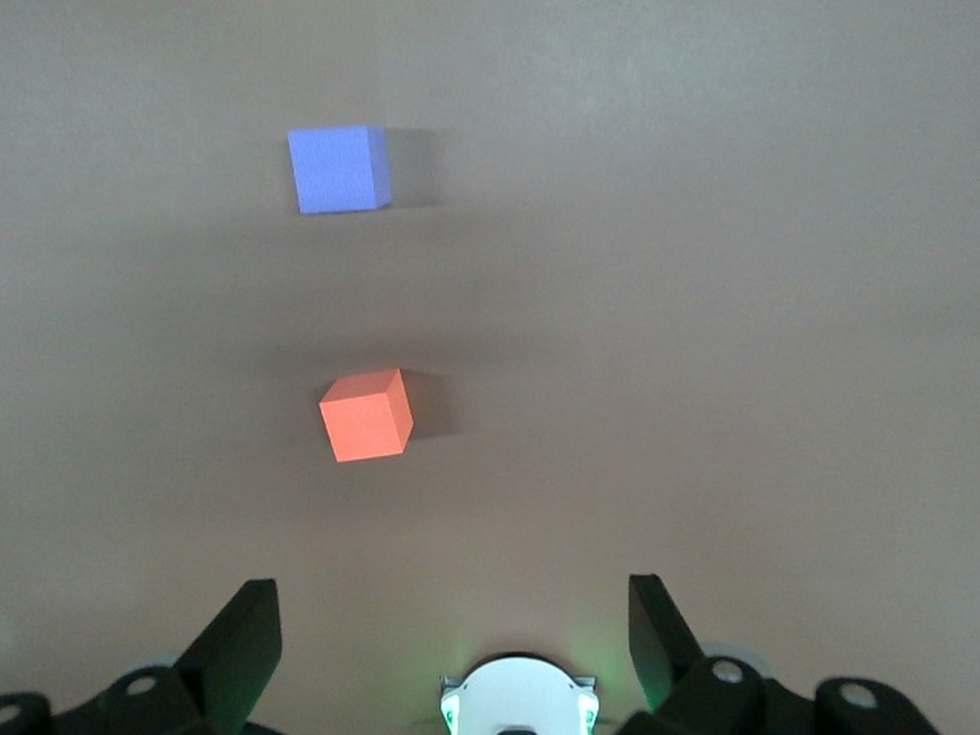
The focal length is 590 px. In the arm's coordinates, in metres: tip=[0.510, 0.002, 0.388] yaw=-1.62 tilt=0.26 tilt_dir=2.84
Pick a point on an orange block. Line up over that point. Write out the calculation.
Orange block: at (365, 409)
Spot straight below the gripper: (505, 279)
Gap right in the picture ≈ -0.120 m
Gap up in the picture ≈ -0.101 m
Picture right, in the arm's axes = (cos(yaw), sin(yaw)) = (cos(-1.62), sin(-1.62)) = (-0.049, -0.999)
Picture up, in the arm's axes = (-sin(yaw), cos(yaw)) = (0.999, -0.049)
Move = gap right × picture right + gap up × picture up = -0.120 × (-0.049, -0.999) + (-0.101) × (0.999, -0.049) = (-0.095, 0.125) m
New position = tip + move = (0.510, 0.002) + (-0.095, 0.125) = (0.415, 0.127) m
Distance to move = √((-0.095)² + 0.125²) = 0.157 m
Already lined up (within 0.02 m)? 0.157 ≥ 0.02, so no
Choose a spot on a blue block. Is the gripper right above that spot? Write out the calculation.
Blue block: at (339, 161)
Spot straight below the gripper: (505, 279)
Gap right in the picture ≈ -0.121 m
Gap up in the picture ≈ 0.103 m
Picture right, in the arm's axes = (cos(yaw), sin(yaw)) = (cos(-1.62), sin(-1.62)) = (-0.049, -0.999)
Picture up, in the arm's axes = (-sin(yaw), cos(yaw)) = (0.999, -0.049)
Move = gap right × picture right + gap up × picture up = -0.121 × (-0.049, -0.999) + 0.103 × (0.999, -0.049) = (0.109, 0.116) m
New position = tip + move = (0.510, 0.002) + (0.109, 0.116) = (0.619, 0.118) m
Distance to move = √(0.109² + 0.116²) = 0.159 m
Lined up (within 0.02 m)? 0.159 ≥ 0.02, so no
